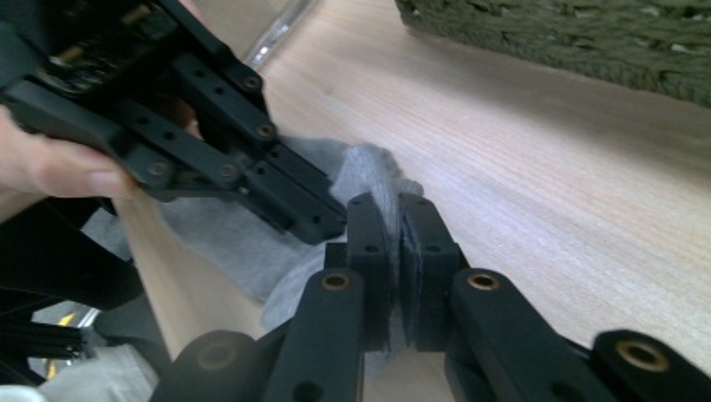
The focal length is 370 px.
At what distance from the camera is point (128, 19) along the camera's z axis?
5.16 inches

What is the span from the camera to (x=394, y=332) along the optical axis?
99 mm

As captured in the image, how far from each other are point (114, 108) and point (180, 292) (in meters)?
0.102

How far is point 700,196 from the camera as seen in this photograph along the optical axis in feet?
0.330

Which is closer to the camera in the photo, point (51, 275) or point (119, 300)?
point (51, 275)

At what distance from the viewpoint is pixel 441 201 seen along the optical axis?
0.139 m

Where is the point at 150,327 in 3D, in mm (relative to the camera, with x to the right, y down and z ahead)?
(-162, 101, 288)

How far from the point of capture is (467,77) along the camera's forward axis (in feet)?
0.515

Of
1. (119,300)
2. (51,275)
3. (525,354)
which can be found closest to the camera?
(525,354)

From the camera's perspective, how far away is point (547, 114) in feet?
0.434

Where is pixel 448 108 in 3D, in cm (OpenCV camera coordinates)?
(4.0, -4.0, 15.5)

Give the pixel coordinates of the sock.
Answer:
(368, 173)

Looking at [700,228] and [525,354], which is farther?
[700,228]

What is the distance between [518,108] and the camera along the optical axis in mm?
139

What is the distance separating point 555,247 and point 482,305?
66mm

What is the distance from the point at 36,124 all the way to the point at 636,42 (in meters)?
0.190

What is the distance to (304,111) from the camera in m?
0.201

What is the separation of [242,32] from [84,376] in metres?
0.297
